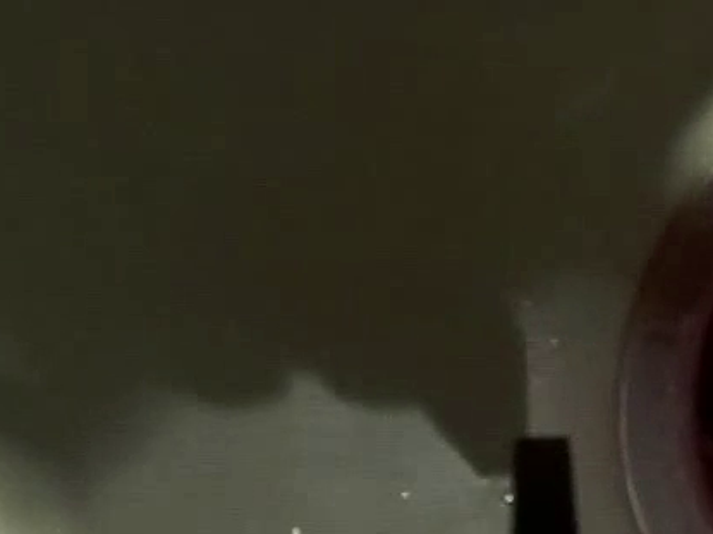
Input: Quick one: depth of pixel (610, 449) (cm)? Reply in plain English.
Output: The distance from the camera to pixel (610, 449) comes out to 18.0 cm.
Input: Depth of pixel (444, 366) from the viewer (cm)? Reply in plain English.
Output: Pixel (444, 366) sits 17.6 cm from the camera.
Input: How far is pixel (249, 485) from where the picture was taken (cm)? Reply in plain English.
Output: Along the camera's viewing axis, pixel (249, 485) is 18.0 cm out.
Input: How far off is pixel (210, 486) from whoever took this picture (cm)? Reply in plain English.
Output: The camera is separated from pixel (210, 486) by 18.0 cm.
